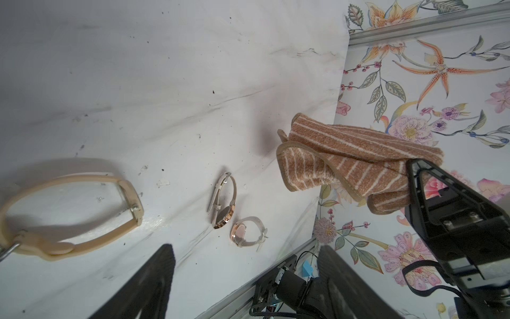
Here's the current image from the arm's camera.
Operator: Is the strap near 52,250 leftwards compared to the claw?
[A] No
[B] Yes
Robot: [B]
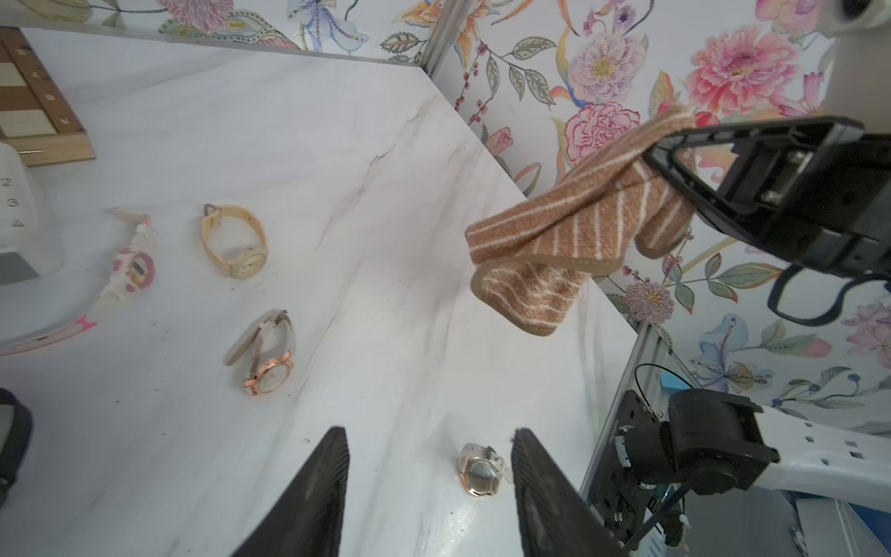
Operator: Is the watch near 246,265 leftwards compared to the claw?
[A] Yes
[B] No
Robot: [A]
